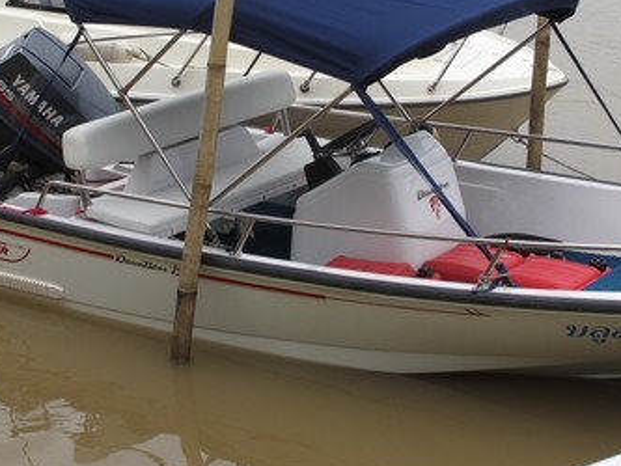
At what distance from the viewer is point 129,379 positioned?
8767mm

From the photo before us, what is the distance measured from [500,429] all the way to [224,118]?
261cm

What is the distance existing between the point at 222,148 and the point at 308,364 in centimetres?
150

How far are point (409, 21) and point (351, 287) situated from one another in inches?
57.9

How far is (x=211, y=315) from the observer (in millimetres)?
8806

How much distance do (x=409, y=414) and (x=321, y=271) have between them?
0.91 m

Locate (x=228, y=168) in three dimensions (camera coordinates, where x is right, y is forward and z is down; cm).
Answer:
(-51, 933, -40)

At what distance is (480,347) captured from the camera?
8.21 meters

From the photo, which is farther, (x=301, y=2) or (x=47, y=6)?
(x=47, y=6)

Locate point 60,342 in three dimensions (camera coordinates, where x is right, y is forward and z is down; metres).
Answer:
(-1.53, 9.28, 0.67)

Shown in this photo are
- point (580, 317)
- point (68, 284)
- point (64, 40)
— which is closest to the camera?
point (580, 317)

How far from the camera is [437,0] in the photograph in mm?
8346

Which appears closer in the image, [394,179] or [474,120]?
[394,179]

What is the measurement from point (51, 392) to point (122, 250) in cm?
92

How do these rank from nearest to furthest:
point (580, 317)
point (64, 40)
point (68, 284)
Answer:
point (580, 317)
point (68, 284)
point (64, 40)

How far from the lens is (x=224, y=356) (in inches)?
350

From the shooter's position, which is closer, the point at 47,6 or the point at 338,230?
the point at 338,230

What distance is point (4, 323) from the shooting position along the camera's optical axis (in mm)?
9588

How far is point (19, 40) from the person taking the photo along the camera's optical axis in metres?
10.1

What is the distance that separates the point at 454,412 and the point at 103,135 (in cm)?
270

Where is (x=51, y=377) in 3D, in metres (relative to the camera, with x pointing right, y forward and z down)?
(-1.51, 8.85, 0.84)

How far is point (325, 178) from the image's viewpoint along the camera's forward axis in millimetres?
9078

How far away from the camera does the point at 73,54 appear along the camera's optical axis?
35.3 feet
